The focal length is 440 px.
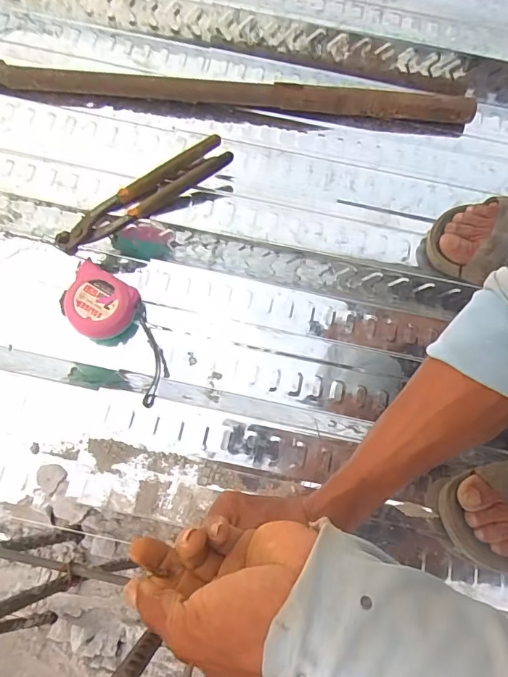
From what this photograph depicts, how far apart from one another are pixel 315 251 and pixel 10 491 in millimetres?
424

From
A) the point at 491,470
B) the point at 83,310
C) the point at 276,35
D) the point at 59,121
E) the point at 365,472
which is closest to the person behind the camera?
the point at 365,472

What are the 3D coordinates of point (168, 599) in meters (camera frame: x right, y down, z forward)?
(-0.048, 0.146, 0.247)

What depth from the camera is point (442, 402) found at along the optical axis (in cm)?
31.1

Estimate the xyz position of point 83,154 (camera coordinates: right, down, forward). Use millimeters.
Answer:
(-216, -233, 558)

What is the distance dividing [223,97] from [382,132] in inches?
9.14

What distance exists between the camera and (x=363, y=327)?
1.802ft

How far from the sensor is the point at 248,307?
55.5 cm

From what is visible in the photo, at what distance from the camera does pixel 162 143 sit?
55.7 cm

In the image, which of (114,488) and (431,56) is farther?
(431,56)

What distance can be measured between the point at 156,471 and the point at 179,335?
0.169 meters

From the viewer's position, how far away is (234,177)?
54.4 cm

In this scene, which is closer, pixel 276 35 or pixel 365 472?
pixel 365 472

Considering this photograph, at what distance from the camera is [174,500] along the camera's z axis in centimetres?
44.2

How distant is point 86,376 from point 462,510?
0.432 metres

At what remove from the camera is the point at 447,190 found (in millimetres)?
545

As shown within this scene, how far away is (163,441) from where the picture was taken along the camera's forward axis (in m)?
0.463

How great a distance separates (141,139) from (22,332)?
0.283 m

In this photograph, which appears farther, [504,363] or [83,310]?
[83,310]

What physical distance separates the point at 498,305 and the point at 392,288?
240mm

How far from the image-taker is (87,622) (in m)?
0.449

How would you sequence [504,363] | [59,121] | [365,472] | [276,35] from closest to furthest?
[504,363] → [365,472] → [59,121] → [276,35]

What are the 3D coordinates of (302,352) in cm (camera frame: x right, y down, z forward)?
(5.9, 1.7, 53.9)
